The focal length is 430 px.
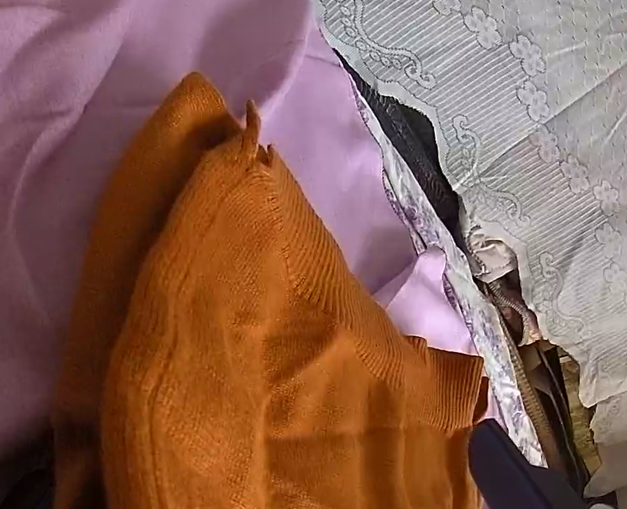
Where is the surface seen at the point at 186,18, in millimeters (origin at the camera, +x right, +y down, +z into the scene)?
(-71, -141, 217)

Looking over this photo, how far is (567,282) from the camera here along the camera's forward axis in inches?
21.13

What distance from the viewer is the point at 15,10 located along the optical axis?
0.367 ft

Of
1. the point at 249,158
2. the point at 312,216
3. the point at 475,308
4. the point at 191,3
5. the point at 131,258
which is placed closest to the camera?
the point at 131,258

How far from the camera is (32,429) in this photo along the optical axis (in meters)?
0.07

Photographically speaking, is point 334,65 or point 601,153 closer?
point 334,65

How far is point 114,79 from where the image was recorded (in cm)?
14.8

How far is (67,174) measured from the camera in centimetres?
11.1

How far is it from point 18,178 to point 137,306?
0.173 ft

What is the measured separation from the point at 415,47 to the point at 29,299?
482 millimetres

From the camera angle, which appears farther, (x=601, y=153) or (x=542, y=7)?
(x=601, y=153)

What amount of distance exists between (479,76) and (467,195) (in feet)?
0.52

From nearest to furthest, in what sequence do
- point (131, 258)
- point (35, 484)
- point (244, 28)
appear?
point (35, 484)
point (131, 258)
point (244, 28)

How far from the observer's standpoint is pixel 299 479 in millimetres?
127

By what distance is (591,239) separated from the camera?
0.51 metres

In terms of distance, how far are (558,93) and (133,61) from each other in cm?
48.5

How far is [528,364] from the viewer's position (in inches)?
25.54

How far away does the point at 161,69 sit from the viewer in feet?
0.59

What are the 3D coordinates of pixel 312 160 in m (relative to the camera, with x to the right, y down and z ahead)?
(-0.001, -0.061, 0.275)

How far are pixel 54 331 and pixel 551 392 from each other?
77.2 cm

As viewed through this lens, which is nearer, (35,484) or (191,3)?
(35,484)

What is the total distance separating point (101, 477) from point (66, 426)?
0.01m

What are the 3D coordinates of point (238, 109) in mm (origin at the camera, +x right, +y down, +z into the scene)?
(-35, -70, 196)
